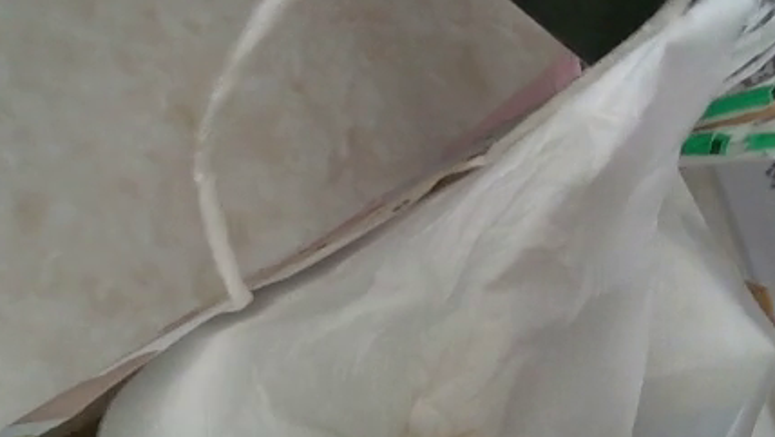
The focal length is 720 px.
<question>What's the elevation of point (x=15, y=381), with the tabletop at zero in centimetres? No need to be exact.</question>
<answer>Its height is 0 cm.</answer>
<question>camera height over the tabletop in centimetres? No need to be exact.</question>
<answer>It's 40 cm up.</answer>
